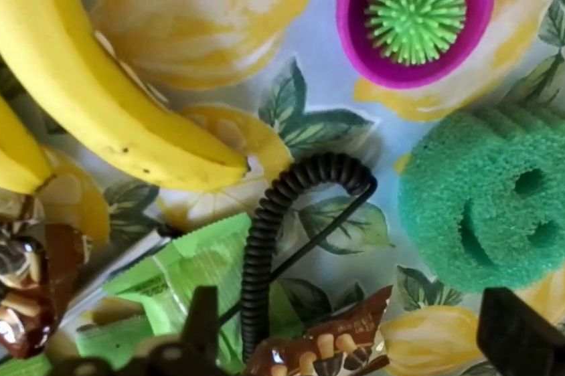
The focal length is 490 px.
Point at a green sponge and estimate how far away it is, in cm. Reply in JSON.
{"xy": [509, 181], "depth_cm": 22.3}
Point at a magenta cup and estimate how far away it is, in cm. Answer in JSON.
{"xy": [395, 75], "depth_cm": 20.0}
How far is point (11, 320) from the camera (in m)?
0.246
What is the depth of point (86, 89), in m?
0.190
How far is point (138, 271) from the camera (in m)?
0.265
